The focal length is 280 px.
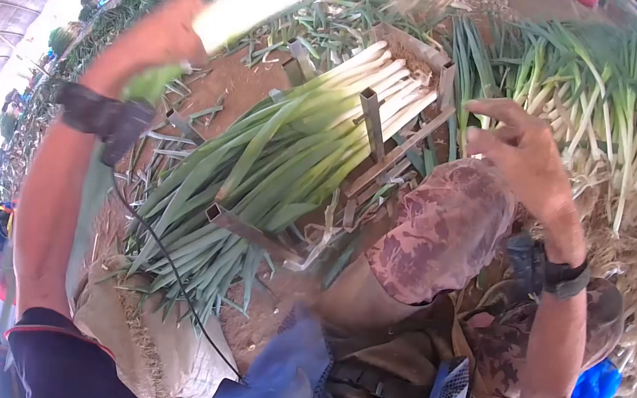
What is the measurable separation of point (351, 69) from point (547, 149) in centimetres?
66.7

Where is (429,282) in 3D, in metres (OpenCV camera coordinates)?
(0.158, 0.119, 0.361)

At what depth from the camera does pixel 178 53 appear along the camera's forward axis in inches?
8.07

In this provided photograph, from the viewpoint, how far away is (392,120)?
0.741 meters

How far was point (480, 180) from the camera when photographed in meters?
0.321

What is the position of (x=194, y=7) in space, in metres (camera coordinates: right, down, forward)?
(-0.122, -0.192, 0.209)

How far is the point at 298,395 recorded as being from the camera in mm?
260

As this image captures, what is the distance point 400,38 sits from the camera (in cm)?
70.4

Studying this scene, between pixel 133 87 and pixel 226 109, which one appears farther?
pixel 226 109

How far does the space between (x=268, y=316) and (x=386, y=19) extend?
1.340 m

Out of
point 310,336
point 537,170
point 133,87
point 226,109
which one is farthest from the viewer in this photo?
point 226,109

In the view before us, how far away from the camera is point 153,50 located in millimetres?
181

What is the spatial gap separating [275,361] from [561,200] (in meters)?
0.446

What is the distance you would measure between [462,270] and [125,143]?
441 millimetres

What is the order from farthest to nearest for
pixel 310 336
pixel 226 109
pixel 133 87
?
pixel 226 109 > pixel 310 336 > pixel 133 87

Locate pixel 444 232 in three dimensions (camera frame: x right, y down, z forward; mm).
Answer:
(168, 44, 342)

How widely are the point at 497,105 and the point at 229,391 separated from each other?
1.566 feet

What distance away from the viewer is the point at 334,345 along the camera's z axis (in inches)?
15.10

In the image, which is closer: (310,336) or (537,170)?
(537,170)

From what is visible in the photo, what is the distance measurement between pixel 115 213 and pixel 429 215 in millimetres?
1545

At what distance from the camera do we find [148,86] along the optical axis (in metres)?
0.259

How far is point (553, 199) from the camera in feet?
0.572
